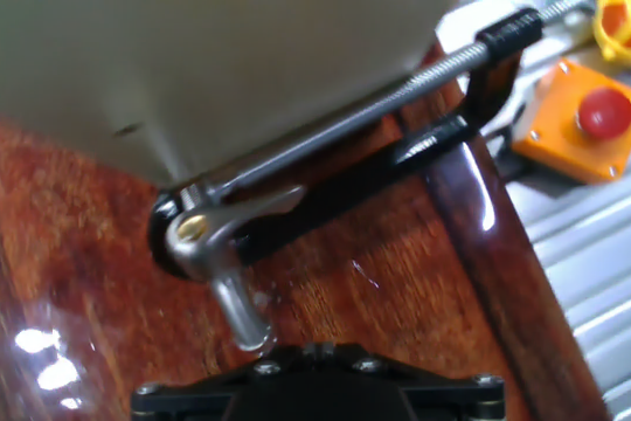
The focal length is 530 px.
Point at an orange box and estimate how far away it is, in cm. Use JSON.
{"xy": [582, 123], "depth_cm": 38.2}
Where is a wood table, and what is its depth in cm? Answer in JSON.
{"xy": [55, 222], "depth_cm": 44.1}
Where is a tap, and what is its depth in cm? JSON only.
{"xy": [221, 260], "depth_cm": 26.8}
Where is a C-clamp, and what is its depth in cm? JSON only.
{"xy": [418, 138], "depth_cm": 41.4}
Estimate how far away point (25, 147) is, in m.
0.444
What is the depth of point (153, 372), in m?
0.434
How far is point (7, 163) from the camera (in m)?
0.443
